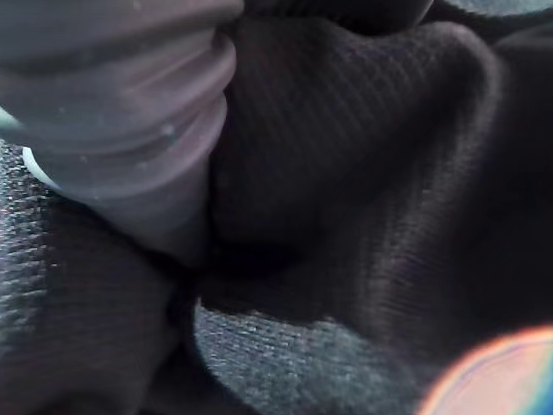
which one closer to camera, the spot at (75, 0) or the spot at (200, 324)?

the spot at (75, 0)

Which is nearest the camera out of the spot at (474, 355) and the spot at (276, 312)?

the spot at (276, 312)

is the camera less than 12 centimetres away from the spot at (51, 344)

yes

Distance, the spot at (150, 57) to the spot at (200, 324)? A rough figure will do. Don't use digits.

five centimetres

What's the depth to the spot at (150, 57)? A rough figure will do. Don't use digits.

five centimetres

